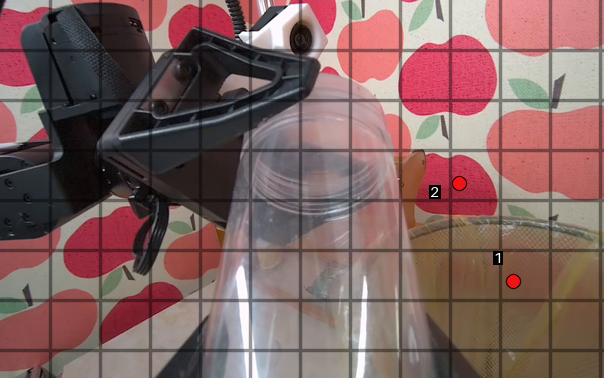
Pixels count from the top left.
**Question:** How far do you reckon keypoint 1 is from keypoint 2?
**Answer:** 29.8 centimetres

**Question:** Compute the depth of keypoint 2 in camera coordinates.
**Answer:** 56.4 centimetres

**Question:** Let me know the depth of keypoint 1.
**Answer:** 30.0 centimetres

